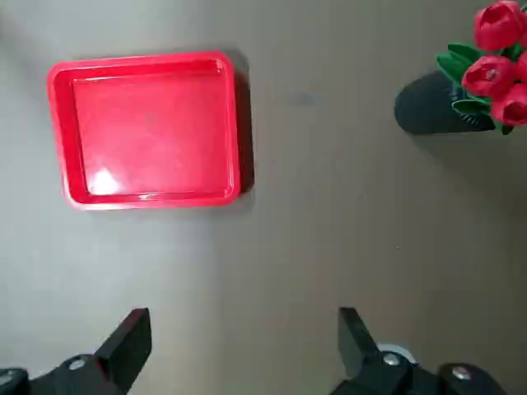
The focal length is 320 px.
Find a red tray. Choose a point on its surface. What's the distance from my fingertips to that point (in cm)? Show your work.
Where the fingertips would meet: pixel (247, 310), depth ≈ 15.6 cm
Red tray: pixel (145, 123), depth ≈ 58.6 cm
Forward = object depth − fingertip depth = 58.6 − 15.6 = 43.0 cm
Right of the fingertips ≈ -21.1 cm
Down from the fingertips ≈ -19.3 cm
Straight-line distance = √(forward² + right² + down²) = √(43.0² + (-21.1)² + (-19.3)²) = 51.6 cm
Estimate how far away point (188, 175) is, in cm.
59.7
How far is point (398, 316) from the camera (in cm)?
62.2
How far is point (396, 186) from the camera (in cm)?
58.1
